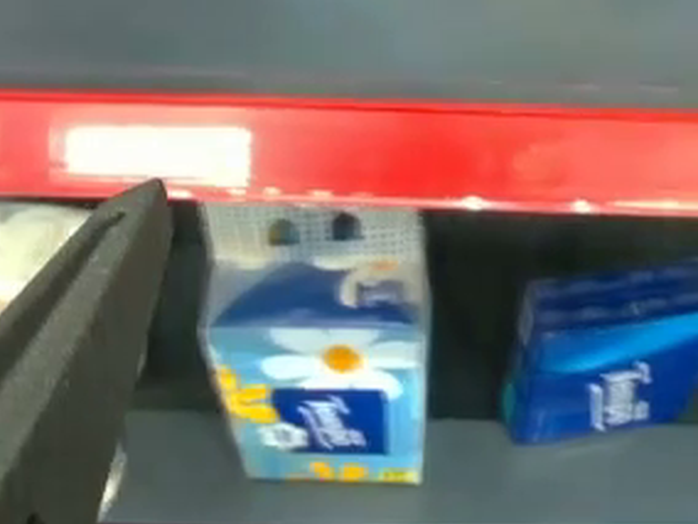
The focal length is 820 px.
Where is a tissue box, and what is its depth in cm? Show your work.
Pixel: (318, 372)
Opposite edges: (201, 341), (425, 347)
Span in pixels = sqrt((425 - 201)^2 + (347 - 341)^2) = 224 px
True span ≈ 13.5 cm
Distance from the camera = focal length * true span / span in pixels = 820 * 13.5 / 224 = 49.4 cm
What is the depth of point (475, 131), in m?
0.296
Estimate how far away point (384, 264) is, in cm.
50.7
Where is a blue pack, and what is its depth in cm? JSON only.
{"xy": [615, 348], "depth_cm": 56.0}
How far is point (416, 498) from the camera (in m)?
0.621
